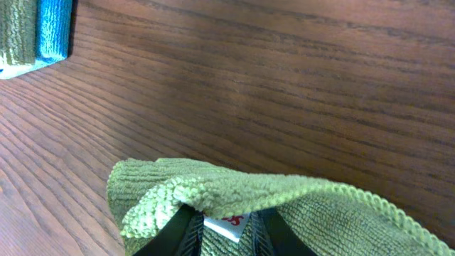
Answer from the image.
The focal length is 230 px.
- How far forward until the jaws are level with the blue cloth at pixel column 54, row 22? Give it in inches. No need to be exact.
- ~5 inches
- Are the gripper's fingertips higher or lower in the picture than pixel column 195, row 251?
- Higher
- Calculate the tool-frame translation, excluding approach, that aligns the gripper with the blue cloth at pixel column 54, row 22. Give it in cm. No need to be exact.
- 13 centimetres left; 7 centimetres up
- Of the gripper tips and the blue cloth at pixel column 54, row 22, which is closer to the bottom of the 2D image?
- The gripper tips
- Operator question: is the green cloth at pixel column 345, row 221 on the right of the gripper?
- Yes
